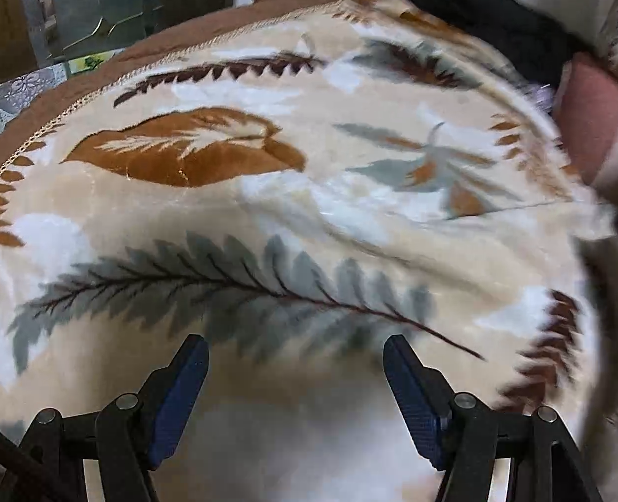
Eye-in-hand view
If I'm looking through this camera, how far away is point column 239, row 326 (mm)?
approx. 138 millimeters

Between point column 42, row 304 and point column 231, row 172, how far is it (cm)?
approx. 13.5 centimeters

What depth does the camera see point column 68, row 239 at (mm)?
approx. 139 millimeters

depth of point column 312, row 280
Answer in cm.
approx. 15.8 centimeters

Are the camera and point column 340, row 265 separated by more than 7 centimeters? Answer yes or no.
yes

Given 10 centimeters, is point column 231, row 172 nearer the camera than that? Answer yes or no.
no

